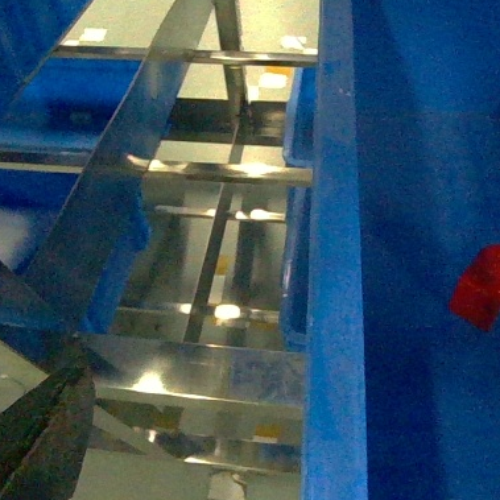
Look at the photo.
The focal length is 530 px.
Operator: Please say distance from gripper finger tip until the small bright red block.
1. 10 inches 2. 5 inches 3. 2 inches
Robot: 1
